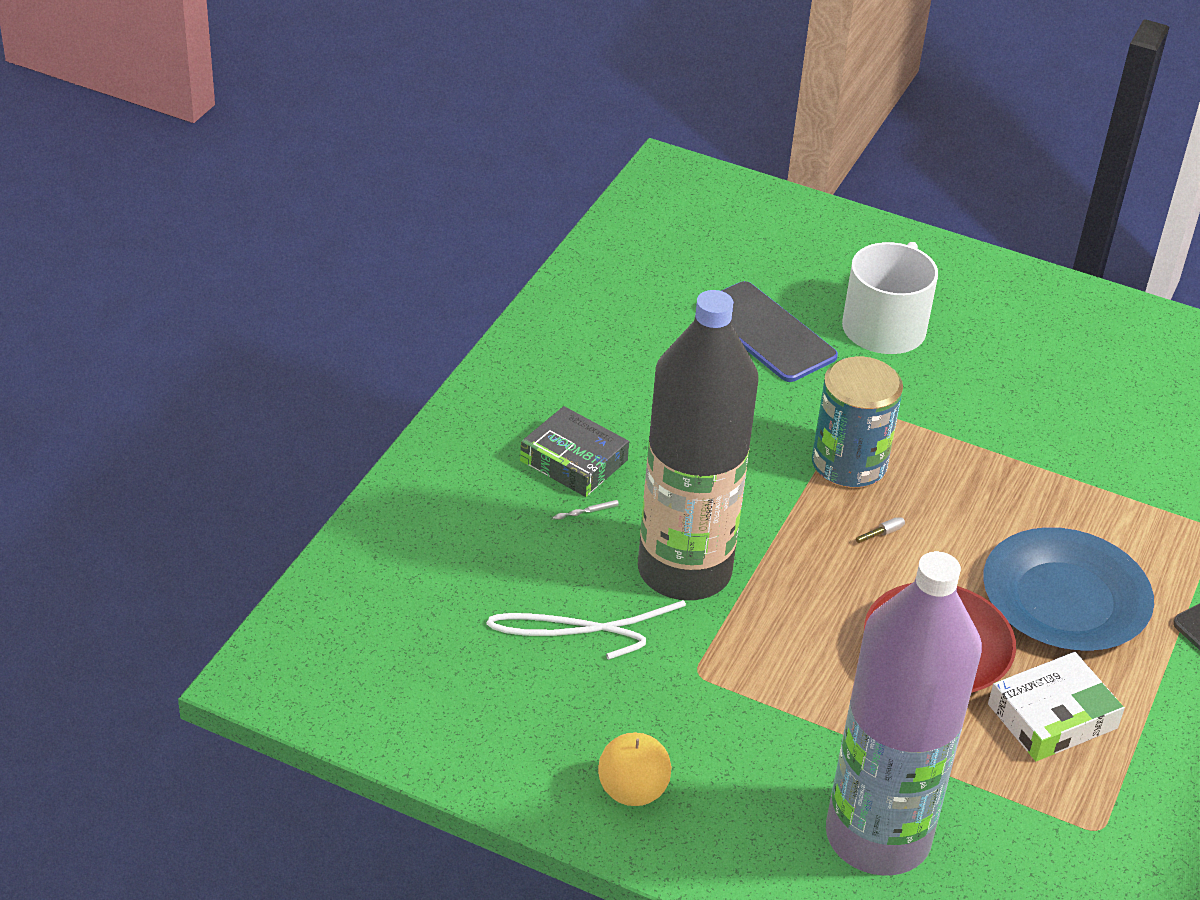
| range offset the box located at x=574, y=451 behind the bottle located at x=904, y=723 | 0.44 meters. |
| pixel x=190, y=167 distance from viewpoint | 3.43 meters. |
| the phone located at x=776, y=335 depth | 2.20 meters. |
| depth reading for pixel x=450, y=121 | 3.57 meters. |
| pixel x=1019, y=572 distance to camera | 1.97 meters. |
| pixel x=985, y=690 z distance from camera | 1.86 meters. |
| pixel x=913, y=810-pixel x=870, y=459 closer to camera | Pixel x=913, y=810. |
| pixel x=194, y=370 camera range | 3.06 meters. |
